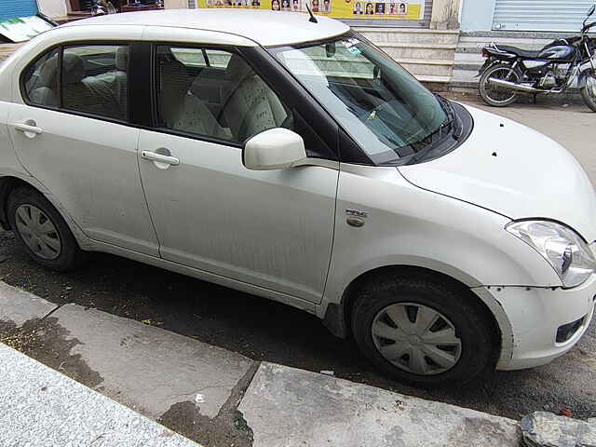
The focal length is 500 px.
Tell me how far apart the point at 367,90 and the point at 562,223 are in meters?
1.19

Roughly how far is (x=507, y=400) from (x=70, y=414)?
2070 mm

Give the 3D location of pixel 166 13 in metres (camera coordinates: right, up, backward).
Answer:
(-0.81, 1.29, -3.08)

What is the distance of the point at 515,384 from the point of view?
2.62 metres

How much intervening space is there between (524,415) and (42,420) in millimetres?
2179

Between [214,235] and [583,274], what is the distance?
177 centimetres

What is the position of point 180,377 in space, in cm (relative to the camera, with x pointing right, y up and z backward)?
(-60, -78, -254)

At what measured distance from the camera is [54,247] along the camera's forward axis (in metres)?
3.46

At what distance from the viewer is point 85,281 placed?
3.54 meters

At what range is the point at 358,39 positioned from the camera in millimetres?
3121

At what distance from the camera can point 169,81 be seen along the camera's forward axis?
2.73 metres

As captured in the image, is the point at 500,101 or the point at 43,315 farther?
the point at 500,101

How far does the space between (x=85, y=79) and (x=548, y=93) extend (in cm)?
708

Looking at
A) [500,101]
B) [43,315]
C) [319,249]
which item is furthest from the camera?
[500,101]

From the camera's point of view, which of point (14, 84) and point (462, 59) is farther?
point (462, 59)

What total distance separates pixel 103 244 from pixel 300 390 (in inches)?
64.0

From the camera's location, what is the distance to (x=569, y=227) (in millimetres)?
2180

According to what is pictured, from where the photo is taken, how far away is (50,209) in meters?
3.29

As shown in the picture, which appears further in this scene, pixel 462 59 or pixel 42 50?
pixel 462 59

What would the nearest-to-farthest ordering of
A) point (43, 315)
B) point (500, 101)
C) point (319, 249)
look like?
point (319, 249), point (43, 315), point (500, 101)

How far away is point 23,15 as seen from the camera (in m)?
13.2

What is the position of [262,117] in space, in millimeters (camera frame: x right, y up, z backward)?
(-183, 540, -2566)

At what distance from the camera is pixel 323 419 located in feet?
7.34
